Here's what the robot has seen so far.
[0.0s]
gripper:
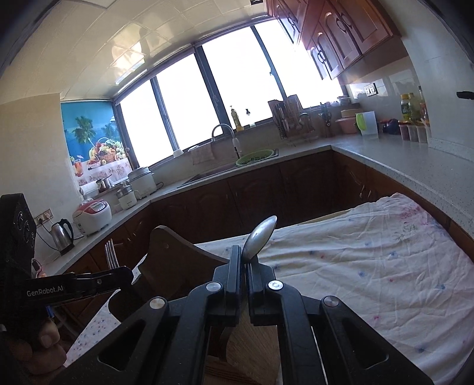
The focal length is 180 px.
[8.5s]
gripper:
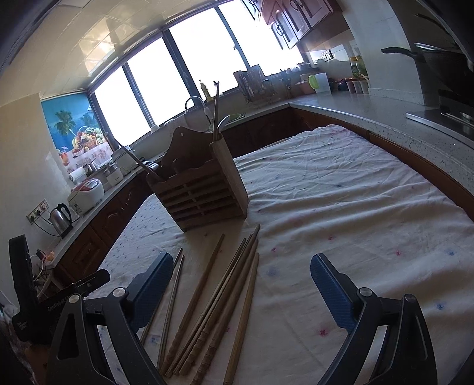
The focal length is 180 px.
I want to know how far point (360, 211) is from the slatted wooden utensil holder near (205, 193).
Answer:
Approx. 24.1 centimetres
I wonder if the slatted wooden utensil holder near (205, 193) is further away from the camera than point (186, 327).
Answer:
Yes
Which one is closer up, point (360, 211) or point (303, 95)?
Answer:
Point (360, 211)
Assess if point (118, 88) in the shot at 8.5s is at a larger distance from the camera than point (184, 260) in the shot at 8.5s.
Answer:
Yes
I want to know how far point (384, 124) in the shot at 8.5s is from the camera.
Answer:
Approx. 28.3 centimetres
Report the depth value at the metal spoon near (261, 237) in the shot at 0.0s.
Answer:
Approx. 11.0 centimetres
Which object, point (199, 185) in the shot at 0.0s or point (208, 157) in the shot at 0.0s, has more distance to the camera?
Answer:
Point (208, 157) in the shot at 0.0s
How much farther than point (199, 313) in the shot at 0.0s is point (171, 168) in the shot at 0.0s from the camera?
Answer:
Approx. 180.9 centimetres
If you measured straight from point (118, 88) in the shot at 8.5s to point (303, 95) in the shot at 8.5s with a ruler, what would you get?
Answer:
Approx. 221.9 centimetres
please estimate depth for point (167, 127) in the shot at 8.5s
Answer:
Approx. 175.4 centimetres
